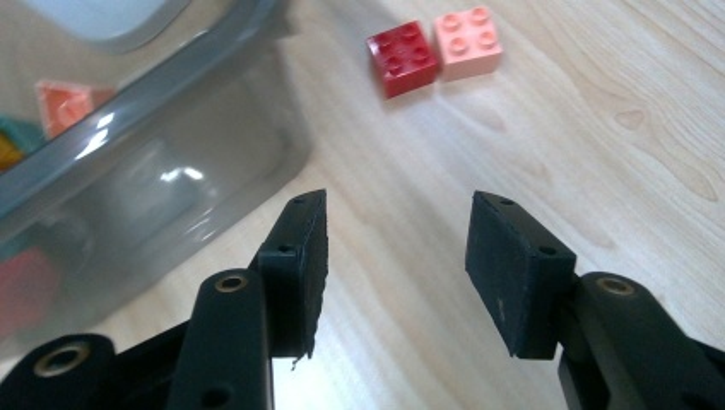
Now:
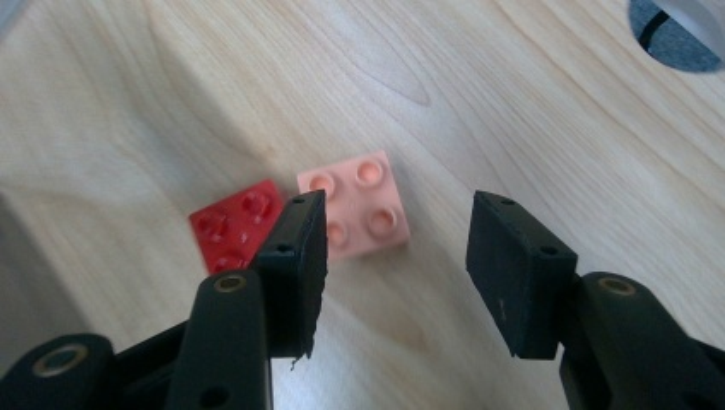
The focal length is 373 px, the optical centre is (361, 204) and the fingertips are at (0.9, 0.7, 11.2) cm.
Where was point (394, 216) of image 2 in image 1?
[496, 42]
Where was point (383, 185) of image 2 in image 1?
[487, 21]
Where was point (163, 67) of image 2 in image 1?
out of view
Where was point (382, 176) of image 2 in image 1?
[487, 17]
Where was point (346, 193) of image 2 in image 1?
[464, 26]
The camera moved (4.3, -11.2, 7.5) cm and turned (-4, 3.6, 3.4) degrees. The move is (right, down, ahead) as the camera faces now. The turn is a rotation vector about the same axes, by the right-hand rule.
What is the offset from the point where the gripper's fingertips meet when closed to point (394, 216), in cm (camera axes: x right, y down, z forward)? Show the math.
In image 1: (496, 42)
Lens distortion: small
Without the rotation = (496, 42) rotated by (4, -3.6, -3.4) degrees = (463, 6)
Shift in y = 6 − 216 = -210 px
Pixels from centre = 6 − 204 = -198 px
Depth = (focal length × move down − pixels from centre × move ahead) / shift = (373 × (-11.2) − (-198) × 7.5) / (-210) = (-4177.6 − (-1485)) / (-210) = -2692.6 / (-210) = 12.8 cm
Right of the camera = (x − centre x) × depth / focal length = (394 − 361) × 12.8 / 373 = 1.1 cm
Down from the camera = (y − centre y) × depth / focal length = (216 − 204) × 12.8 / 373 = 0.4 cm
Offset = (right, down, depth) − fingertips = (1.1, 0.4, 12.8) − (0.9, 0.7, 11.2) = (0.2, -0.3, 1.6) cm
Between the fingers? no
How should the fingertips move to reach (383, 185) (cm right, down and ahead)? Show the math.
In image 1: (487, 21)
Lens distortion: small
Without the rotation = (487, 21) rotated by (4, -3.6, -3.4) degrees = (454, -15)
Shift in y = -15 − 185 = -200 px
Pixels from centre = -15 − 204 = -219 px
Depth = (focal length × move down − pixels from centre × move ahead) / shift = (373 × (-11.2) − (-219) × 7.5) / (-200) = (-4177.6 − (-1642.5)) / (-200) = -2535.1 / (-200) = 12.7 cm
Right of the camera = (x − centre x) × depth / focal length = (383 − 361) × 12.7 / 373 = 0.7 cm
Down from the camera = (y − centre y) × depth / focal length = (185 − 204) × 12.7 / 373 = -0.6 cm
Offset = (right, down, depth) − fingertips = (0.7, -0.6, 12.7) − (0.9, 0.7, 11.2) = (-0.2, -1.3, 1.5) cm
Between the fingers? no
